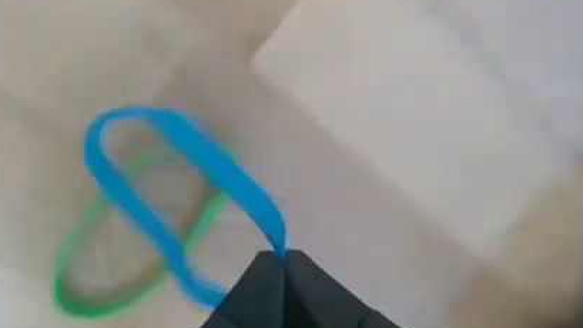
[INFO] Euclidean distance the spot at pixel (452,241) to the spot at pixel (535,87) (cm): 6
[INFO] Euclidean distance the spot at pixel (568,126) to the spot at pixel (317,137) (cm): 8
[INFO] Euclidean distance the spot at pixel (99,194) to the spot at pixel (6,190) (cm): 3
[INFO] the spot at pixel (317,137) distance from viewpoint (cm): 14
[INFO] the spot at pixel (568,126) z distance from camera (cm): 16
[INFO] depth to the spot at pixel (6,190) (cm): 12
